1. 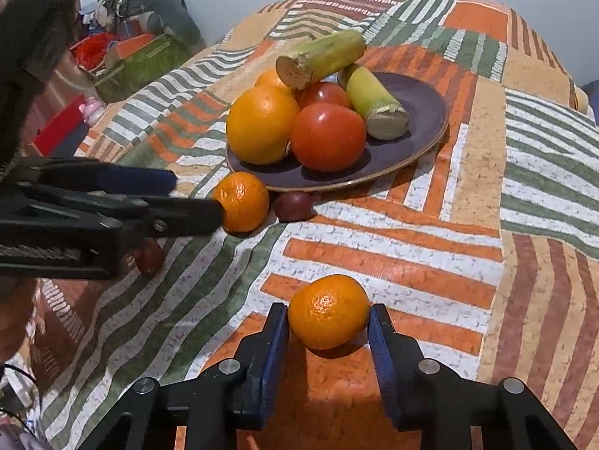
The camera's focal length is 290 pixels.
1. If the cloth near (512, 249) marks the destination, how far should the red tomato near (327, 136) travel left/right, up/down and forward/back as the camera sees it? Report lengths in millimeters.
99 mm to the right, 69 mm down and 39 mm back.
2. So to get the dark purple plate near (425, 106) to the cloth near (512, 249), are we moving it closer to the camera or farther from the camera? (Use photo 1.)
Closer.
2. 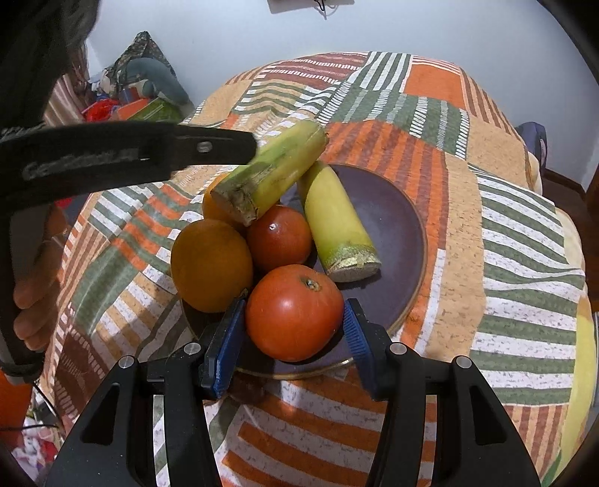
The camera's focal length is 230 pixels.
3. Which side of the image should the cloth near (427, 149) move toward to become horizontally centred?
Left.
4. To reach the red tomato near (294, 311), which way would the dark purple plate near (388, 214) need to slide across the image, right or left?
Left.
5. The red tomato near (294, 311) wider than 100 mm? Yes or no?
No.
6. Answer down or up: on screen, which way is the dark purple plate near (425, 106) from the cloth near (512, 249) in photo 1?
Up.
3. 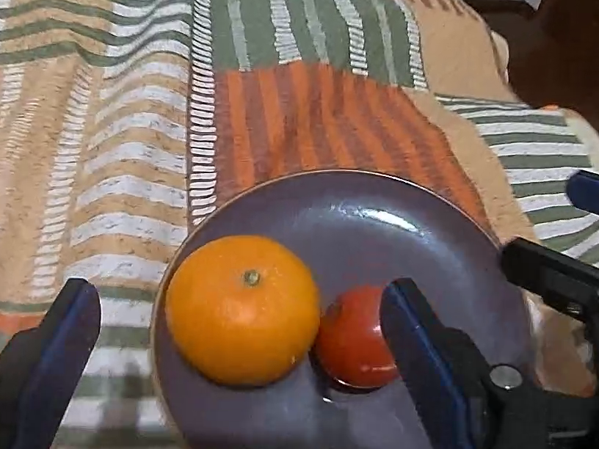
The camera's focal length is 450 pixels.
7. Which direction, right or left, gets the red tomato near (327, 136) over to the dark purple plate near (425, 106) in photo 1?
Right.
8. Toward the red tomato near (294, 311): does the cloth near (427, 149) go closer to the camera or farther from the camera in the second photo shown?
Closer.
